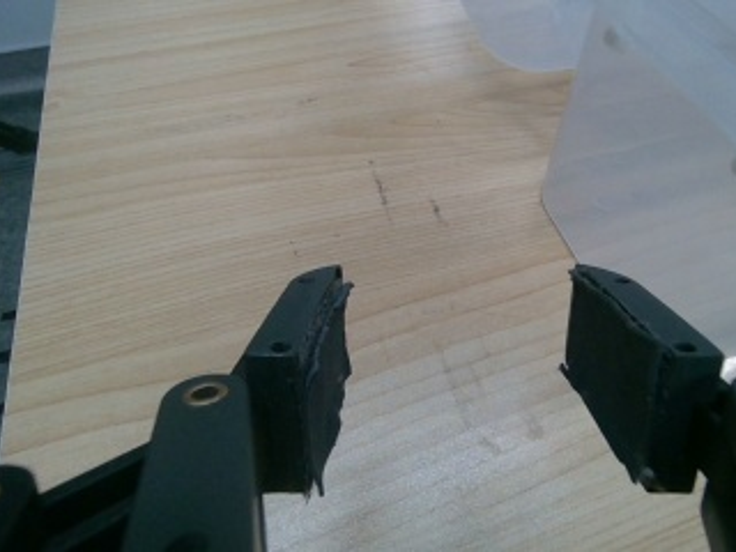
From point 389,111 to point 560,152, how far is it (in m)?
0.099

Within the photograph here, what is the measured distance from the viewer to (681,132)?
0.428 feet

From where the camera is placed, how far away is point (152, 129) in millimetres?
257

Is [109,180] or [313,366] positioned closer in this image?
[313,366]

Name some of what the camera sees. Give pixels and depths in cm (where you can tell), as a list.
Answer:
- clear plastic box (725, 150)
- wooden table (203, 173): 23.8 cm

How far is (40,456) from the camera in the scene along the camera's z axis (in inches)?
6.57

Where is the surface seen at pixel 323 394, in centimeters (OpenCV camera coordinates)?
(-0.7, 1.9, 8.3)

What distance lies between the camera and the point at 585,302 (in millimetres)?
93

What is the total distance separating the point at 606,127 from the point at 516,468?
4.60 inches

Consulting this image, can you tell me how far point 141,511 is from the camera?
0.171 ft

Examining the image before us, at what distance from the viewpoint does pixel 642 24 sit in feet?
0.425

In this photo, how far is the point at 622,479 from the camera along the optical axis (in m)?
0.151

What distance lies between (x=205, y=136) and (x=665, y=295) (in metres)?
0.215

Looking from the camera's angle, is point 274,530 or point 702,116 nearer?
point 702,116

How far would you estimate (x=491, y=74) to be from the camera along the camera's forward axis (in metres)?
0.276

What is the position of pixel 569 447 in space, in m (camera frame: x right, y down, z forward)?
(0.066, 0.056, 0.158)

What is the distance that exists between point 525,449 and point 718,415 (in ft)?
0.323

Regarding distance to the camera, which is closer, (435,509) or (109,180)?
(435,509)
